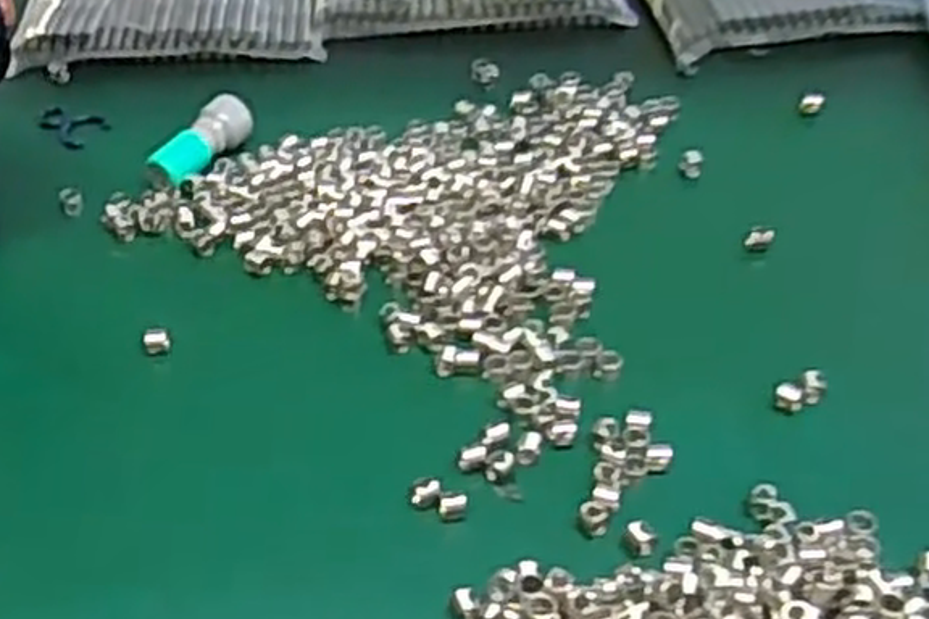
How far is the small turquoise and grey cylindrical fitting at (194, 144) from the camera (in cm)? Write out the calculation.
Endpoints: (165, 180), (247, 104)
True size: about 5.6 cm
Size in pixels = sqrt((247 - 165)^2 + (180 - 104)^2) = 112 px
Focal length: about 1170 px
Distance from the camera = focal length * true size / size in pixels = 1170 * 5.6 / 112 = 58.5 cm
